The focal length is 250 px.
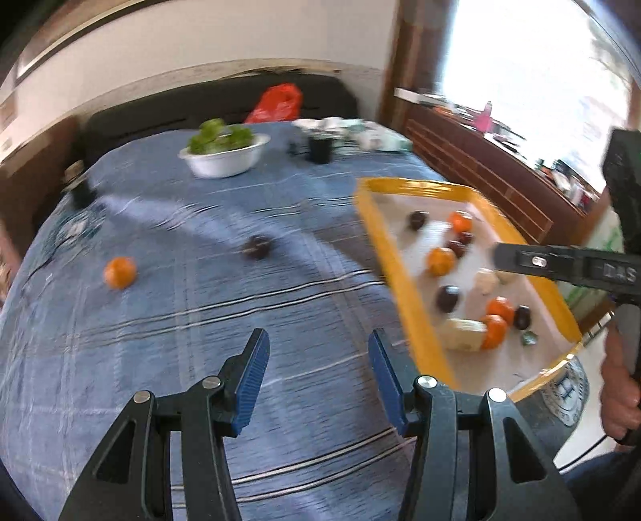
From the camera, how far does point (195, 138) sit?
1.084 ft

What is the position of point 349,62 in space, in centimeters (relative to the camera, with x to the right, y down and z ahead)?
(21.8, -147.8, 128.5)

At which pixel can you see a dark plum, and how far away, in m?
(258, 245), 0.257 m

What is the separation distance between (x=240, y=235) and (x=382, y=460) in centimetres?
26.8

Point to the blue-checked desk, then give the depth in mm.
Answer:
(200,320), 208 mm

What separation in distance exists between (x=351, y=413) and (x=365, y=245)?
19.7 centimetres

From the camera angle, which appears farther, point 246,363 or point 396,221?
point 396,221

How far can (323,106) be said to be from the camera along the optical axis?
1.29m

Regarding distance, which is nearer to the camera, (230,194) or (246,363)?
(246,363)

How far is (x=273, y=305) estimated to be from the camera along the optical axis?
229 mm

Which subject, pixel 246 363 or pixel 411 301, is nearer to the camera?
pixel 246 363

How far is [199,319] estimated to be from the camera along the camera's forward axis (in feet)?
0.68

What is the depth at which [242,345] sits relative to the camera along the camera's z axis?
7.76 inches

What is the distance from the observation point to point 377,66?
1335 mm

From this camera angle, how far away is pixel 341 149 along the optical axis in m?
0.51

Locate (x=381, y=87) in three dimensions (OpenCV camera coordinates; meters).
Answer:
(0.471, -1.373, 1.437)

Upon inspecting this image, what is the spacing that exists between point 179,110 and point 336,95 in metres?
0.98

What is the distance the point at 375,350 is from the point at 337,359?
0.10 meters

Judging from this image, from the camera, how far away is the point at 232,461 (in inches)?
5.05
